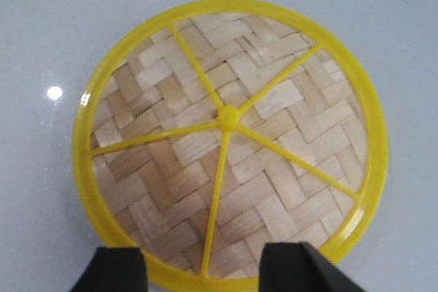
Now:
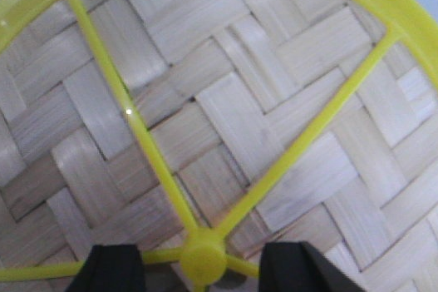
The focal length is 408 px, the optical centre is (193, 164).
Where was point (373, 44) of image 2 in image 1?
[310, 48]
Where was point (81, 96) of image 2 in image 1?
[172, 62]
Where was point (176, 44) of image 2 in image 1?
[218, 42]
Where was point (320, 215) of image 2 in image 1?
[284, 113]
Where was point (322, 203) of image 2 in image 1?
[286, 108]
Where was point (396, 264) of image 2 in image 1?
[327, 143]
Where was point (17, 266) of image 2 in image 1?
[132, 138]
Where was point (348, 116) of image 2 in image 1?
[298, 73]
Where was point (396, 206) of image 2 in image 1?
[324, 116]
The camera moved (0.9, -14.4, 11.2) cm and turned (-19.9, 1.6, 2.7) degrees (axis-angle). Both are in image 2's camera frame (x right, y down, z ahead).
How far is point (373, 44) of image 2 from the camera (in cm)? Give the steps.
Match in image 1: (310, 48)
Lens distortion: small
Without the rotation = (310, 48) rotated by (19.9, -1.6, -2.7) degrees = (308, -135)
Parallax in y = -135 − 44 = -179 px
Pixels from centre = -135 − 164 = -299 px
Depth = (focal length × move down − pixels from centre × move ahead) ÷ parallax = (408 × (-14.4) − (-299) × 11.2) ÷ (-179) = (-5875.2 − (-3348.8)) ÷ (-179) = -2526.4 ÷ (-179) = 14.1 cm
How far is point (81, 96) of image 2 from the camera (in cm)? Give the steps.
Match in image 1: (172, 62)
Lens distortion: small
Without the rotation = (172, 62) rotated by (19.9, -1.6, -2.7) degrees = (147, -109)
Parallax in y = -109 − 96 = -205 px
Pixels from centre = -109 − 164 = -273 px
Depth = (focal length × move down − pixels from centre × move ahead) ÷ parallax = (408 × (-14.4) − (-273) × 11.2) ÷ (-205) = (-5875.2 − (-3057.6)) ÷ (-205) = -2817.6 ÷ (-205) = 13.7 cm
